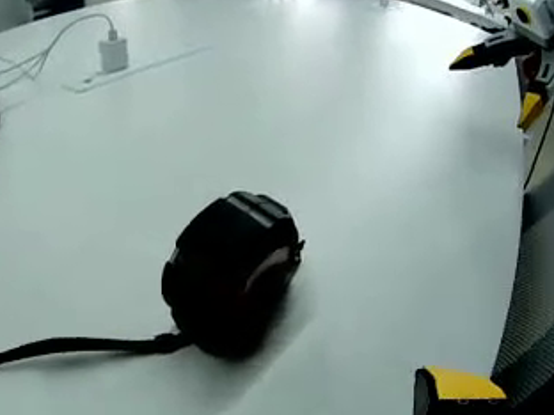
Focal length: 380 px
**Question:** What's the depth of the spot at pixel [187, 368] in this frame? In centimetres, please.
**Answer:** 21.0 centimetres or so.

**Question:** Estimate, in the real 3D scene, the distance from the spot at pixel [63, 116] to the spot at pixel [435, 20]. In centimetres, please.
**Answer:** The distance is about 162.1 centimetres.

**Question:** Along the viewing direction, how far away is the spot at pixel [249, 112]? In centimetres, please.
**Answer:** Roughly 47.3 centimetres.

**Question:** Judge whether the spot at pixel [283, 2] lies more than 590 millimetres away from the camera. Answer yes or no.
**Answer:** yes

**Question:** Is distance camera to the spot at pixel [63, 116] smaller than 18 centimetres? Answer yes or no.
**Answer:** no

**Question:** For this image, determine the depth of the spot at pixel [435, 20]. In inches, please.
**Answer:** About 57.2 inches.

